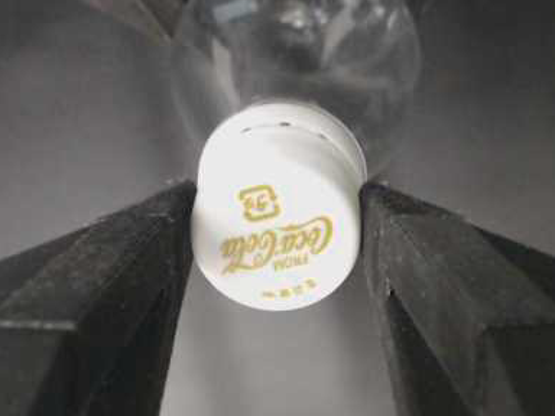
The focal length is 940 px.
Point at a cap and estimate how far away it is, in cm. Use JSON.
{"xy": [282, 172], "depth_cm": 15.0}
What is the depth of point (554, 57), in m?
0.328
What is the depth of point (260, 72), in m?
0.204
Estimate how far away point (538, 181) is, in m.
0.350
